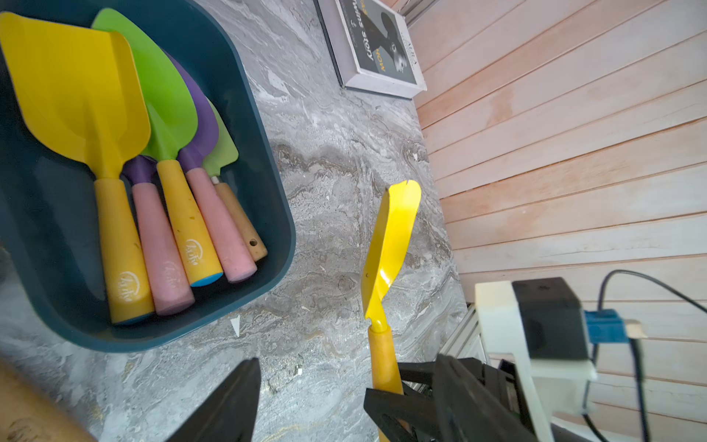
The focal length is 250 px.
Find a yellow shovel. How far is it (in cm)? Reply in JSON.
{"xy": [396, 212], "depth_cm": 14.5}
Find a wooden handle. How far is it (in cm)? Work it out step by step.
Location: (256, 247)
Edges: (221, 182), (261, 258)
Size in pixels = √((261 − 221)² + (258 − 182)²) = 86 px
Actual size ≈ 8.0 cm
Depth = focal length × actual size / size in pixels = 250 × 8.0 / 86 = 23.3 cm
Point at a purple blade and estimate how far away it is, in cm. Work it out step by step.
Location: (138, 169)
Edges: (137, 156), (142, 182)
Size in pixels = √((142 − 137)² + (182 − 156)²) = 26 px
Actual size ≈ 2.2 cm
Depth = focal length × actual size / size in pixels = 250 × 2.2 / 26 = 21.2 cm
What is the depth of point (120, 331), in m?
0.17
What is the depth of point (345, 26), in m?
0.40
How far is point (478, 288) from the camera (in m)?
0.16
